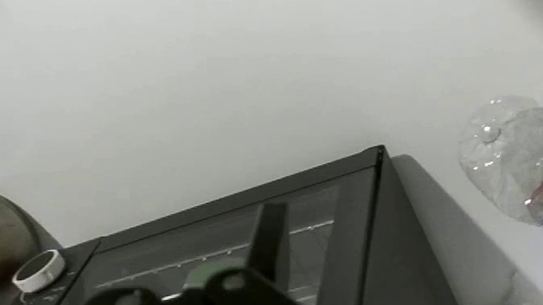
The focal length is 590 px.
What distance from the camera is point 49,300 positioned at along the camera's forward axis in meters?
0.518

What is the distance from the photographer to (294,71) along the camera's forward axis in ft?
1.546

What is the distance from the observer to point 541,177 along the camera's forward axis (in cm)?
43.2

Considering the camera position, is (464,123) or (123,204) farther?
(123,204)

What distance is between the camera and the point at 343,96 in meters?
0.468

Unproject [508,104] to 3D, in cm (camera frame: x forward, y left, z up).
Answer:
(42.6, -17.8, 3.6)

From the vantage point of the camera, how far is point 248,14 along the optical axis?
0.462 metres

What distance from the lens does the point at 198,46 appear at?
488 millimetres

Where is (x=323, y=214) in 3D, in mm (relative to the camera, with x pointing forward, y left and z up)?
(419, -37, -45)

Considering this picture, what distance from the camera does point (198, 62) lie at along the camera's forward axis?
495 millimetres

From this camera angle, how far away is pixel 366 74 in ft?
1.489

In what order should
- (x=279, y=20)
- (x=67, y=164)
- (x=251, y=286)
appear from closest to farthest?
1. (x=251, y=286)
2. (x=279, y=20)
3. (x=67, y=164)

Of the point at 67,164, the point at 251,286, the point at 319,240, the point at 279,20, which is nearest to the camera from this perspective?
the point at 251,286

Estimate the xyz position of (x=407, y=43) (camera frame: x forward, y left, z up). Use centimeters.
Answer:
(43.4, -10.2, 8.2)

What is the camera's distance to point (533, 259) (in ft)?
1.576

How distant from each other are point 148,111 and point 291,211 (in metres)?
0.168

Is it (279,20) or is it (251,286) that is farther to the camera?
(279,20)

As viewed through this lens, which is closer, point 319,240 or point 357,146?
point 319,240

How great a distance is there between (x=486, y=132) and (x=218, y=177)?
0.238m

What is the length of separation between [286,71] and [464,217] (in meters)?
0.193

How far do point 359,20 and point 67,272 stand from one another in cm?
34.4

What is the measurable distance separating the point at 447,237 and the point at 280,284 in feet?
1.302

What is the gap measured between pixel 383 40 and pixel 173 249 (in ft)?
0.787
